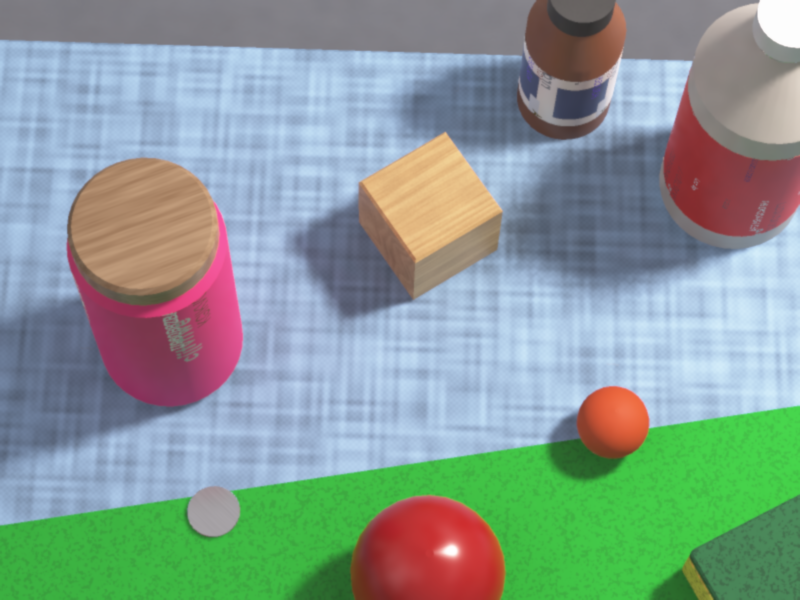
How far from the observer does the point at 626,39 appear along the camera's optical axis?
136.0 centimetres

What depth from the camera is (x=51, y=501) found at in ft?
3.085

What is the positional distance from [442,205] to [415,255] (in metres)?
0.028

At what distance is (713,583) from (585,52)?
0.243 m

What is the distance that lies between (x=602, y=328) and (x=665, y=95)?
127 mm

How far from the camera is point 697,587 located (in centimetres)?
91.8

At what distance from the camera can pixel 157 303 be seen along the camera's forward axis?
840 mm

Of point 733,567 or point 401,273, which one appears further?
point 401,273

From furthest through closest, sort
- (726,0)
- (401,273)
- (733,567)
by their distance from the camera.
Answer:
(726,0) → (401,273) → (733,567)

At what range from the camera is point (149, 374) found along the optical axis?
2.989ft

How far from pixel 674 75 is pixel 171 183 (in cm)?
29.6

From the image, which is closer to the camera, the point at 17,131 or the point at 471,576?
the point at 471,576

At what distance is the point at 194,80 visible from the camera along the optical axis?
3.344ft

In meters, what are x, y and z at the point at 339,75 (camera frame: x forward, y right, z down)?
(1.021, -0.030, -0.110)

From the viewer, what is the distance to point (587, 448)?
0.952 m

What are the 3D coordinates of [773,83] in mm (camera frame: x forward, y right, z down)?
(867, 156, -90)

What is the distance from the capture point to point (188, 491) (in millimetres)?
943
